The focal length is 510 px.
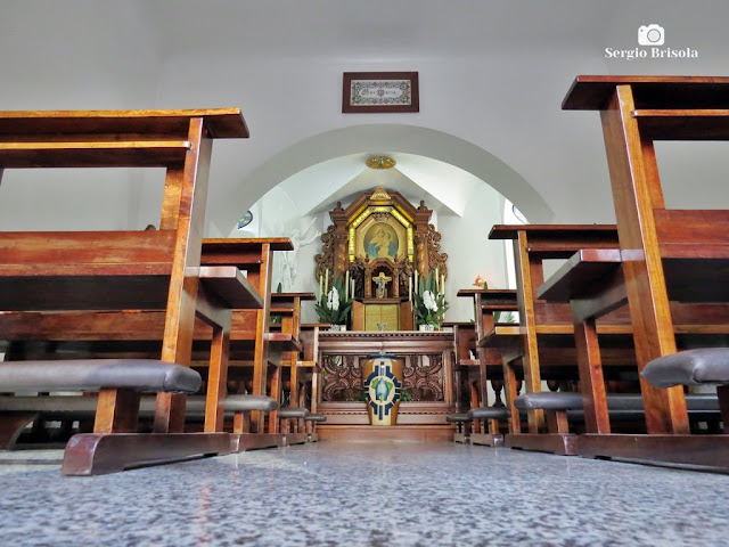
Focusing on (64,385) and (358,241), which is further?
(358,241)

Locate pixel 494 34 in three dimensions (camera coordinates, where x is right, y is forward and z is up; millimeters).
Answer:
(1031, 4008, 1886)

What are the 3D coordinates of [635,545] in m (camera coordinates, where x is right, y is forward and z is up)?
(0.19, 0.36, -0.19)

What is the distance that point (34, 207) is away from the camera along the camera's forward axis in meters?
2.71

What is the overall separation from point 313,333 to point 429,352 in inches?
49.7

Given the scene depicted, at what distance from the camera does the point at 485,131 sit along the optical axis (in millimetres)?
3932

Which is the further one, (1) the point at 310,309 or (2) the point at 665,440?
(1) the point at 310,309

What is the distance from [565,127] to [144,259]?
3.50 m

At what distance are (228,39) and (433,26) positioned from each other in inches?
63.7

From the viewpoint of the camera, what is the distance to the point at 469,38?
13.2 ft

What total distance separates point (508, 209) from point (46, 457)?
283 inches

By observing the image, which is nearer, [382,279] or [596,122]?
[596,122]

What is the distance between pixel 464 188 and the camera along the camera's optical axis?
8727 mm

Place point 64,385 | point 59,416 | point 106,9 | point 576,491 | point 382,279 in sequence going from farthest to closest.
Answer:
point 382,279 > point 106,9 > point 59,416 > point 64,385 > point 576,491

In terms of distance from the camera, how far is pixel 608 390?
260 centimetres

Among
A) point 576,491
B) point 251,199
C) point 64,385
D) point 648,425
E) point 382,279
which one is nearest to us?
point 576,491

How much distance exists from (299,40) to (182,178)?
9.95 feet

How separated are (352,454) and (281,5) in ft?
11.1

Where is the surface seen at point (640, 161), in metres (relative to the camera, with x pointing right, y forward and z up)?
(0.69, 1.26, 0.28)

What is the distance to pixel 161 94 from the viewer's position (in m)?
4.06

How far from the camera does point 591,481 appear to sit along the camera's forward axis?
78cm

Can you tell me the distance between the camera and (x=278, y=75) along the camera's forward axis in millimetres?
4125

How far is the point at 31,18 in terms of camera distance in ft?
8.77
